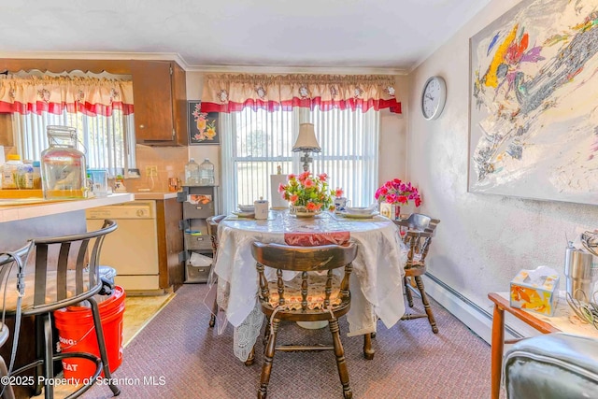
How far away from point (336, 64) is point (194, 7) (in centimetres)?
161

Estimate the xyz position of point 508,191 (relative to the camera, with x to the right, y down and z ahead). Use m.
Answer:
(1.27, -0.05, 1.72)

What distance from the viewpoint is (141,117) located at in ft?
9.46

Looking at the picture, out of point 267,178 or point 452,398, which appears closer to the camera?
point 452,398

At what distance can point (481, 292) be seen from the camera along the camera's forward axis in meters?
2.04

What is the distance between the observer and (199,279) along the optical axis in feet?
9.98

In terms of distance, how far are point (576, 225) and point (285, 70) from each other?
9.22ft

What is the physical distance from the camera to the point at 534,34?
153 cm

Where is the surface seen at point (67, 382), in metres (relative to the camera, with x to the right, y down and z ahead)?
(-1.25, 0.99, 1.53)

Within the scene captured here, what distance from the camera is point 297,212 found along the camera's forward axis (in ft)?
6.68

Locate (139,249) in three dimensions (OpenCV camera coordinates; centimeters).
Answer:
(-150, 47, 267)

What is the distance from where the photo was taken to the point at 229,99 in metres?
3.07

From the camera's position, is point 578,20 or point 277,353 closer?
point 578,20

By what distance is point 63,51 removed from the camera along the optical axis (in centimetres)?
277

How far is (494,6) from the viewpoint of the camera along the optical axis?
1.88 meters

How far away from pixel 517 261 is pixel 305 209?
135 cm

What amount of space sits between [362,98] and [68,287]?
298 cm

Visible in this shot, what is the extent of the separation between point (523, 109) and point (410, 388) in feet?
5.43

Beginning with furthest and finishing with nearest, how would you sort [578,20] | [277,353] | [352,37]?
[352,37] → [277,353] → [578,20]

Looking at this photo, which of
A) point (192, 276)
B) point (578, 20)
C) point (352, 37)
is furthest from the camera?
point (192, 276)

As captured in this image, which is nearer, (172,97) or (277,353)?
(277,353)

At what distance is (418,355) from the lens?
178 cm

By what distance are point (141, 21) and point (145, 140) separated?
1118 millimetres
